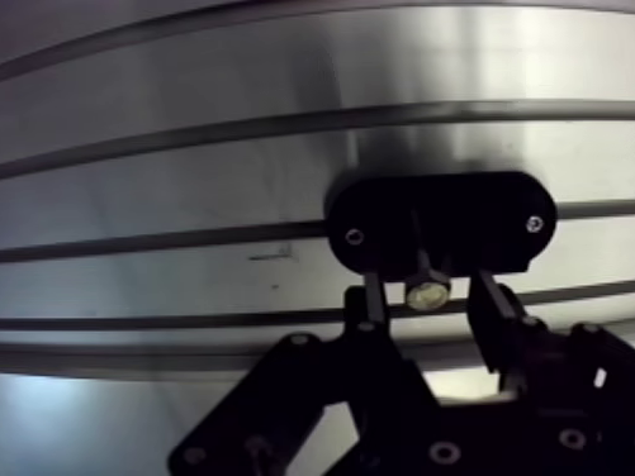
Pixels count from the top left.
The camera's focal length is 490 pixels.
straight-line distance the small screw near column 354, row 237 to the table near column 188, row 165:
8 centimeters.
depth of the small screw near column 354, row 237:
21 centimeters.
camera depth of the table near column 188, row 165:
21 centimeters.
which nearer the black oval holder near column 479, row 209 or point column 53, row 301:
The black oval holder near column 479, row 209.
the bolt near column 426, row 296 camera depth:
18 centimeters.
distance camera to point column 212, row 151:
21 centimeters.
